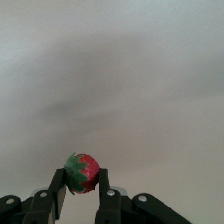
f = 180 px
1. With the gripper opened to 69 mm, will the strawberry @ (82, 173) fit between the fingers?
yes
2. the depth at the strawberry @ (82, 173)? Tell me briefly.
The camera is separated from the strawberry @ (82, 173) by 149 mm.
